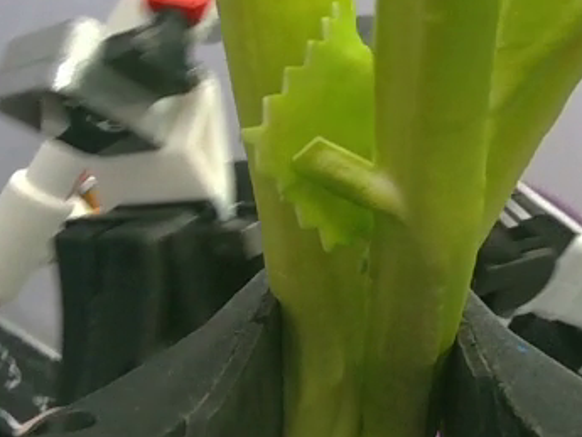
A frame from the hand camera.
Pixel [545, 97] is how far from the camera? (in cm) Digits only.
9.5
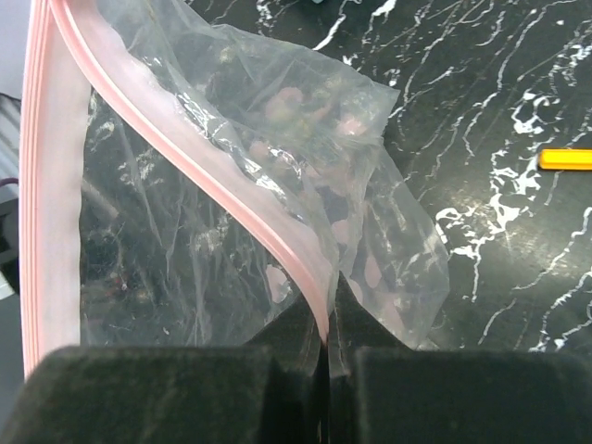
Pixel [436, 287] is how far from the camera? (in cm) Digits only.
37.7
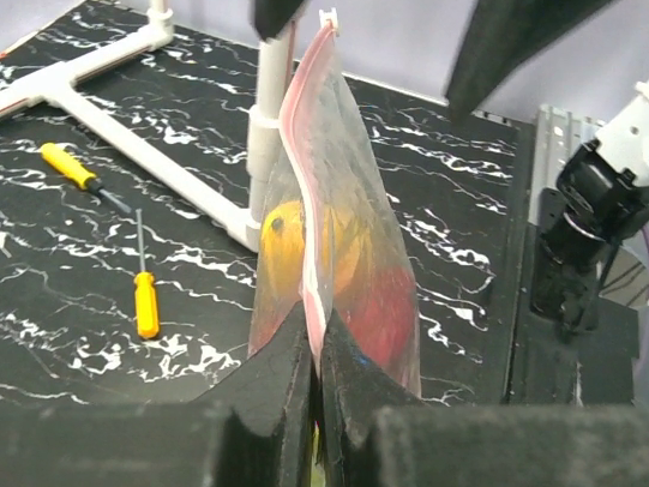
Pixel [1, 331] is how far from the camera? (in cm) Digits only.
45.6
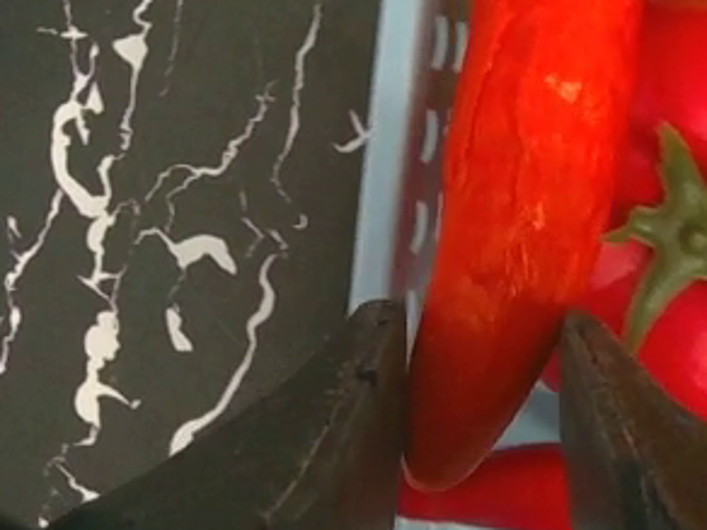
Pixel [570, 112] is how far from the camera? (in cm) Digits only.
12.9
